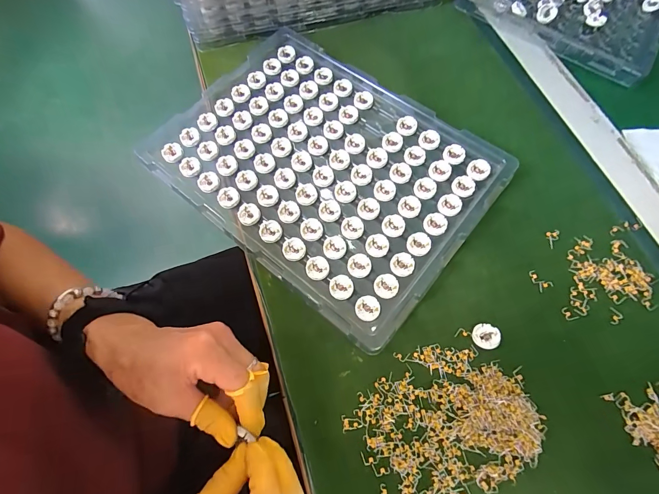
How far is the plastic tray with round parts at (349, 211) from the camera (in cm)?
37.6
